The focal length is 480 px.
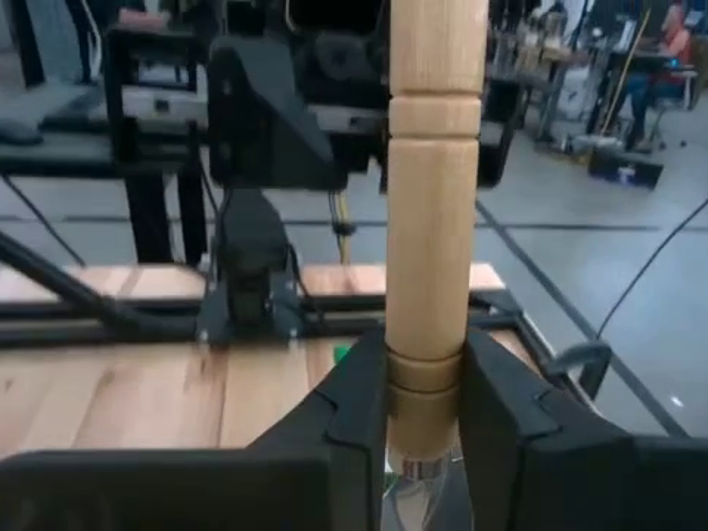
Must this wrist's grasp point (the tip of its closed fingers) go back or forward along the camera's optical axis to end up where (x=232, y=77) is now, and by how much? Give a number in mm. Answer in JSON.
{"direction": "forward", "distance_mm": 75}

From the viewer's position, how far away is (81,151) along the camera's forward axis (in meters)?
0.970

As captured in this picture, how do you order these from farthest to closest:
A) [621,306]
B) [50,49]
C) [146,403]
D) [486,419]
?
1. [50,49]
2. [621,306]
3. [146,403]
4. [486,419]

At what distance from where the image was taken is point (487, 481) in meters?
0.075

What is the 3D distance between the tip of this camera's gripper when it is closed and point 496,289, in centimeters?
65.5

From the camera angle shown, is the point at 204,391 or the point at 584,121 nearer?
the point at 204,391

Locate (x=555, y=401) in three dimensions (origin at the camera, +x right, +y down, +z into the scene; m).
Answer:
(0.030, 0.020, 0.069)

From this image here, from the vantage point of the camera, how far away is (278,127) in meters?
0.174

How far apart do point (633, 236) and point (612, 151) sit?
1485 mm

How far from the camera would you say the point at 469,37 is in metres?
0.080

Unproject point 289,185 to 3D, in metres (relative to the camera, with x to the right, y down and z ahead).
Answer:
(-0.023, -0.029, 0.174)

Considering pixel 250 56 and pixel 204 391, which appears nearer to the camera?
pixel 250 56

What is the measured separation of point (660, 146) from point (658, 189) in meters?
1.256

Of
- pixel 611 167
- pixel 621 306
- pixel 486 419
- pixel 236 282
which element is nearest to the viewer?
pixel 486 419

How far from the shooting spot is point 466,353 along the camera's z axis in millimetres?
92

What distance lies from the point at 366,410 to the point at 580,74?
5.825m

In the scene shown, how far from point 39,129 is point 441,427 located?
119.4 cm

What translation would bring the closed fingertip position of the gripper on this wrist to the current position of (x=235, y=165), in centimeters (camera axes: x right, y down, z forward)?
(-6.2, -5.9, 8.7)

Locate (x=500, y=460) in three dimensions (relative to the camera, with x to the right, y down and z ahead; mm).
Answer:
(22, 29, 69)

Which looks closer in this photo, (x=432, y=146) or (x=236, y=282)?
(x=432, y=146)

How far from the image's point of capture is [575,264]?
2696 millimetres

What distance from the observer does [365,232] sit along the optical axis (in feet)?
9.461

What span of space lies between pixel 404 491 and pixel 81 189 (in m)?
3.398

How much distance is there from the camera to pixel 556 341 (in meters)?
2.068

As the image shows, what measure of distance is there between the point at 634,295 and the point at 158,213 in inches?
93.91

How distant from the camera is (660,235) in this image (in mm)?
3150

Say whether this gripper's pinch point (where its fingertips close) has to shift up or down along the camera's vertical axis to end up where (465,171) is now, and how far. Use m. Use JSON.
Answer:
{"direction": "up", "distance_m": 0.036}
